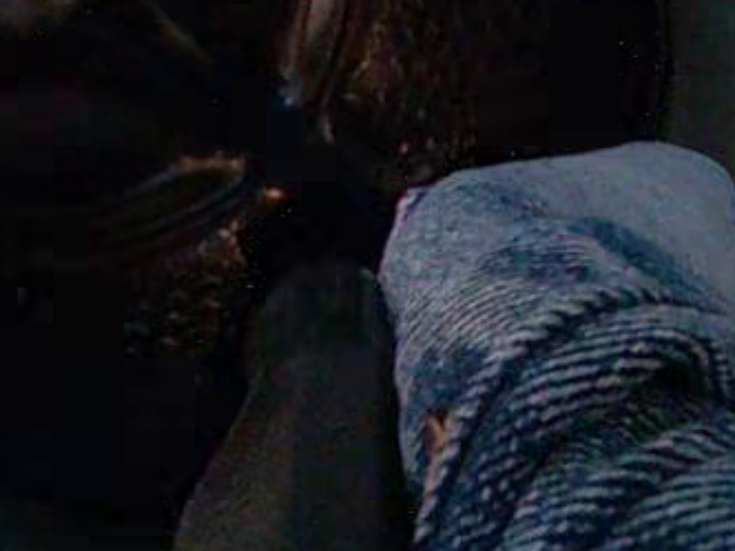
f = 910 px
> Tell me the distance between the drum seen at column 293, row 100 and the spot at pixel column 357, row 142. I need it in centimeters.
approx. 7.0 centimeters
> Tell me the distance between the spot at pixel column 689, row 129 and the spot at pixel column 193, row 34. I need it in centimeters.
approx. 42.7 centimeters
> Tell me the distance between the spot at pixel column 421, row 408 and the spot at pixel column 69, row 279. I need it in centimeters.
approx. 65.4 centimeters
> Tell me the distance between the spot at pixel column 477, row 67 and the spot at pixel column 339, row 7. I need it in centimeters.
approx. 13.2 centimeters
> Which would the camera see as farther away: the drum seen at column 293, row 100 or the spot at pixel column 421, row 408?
the drum seen at column 293, row 100
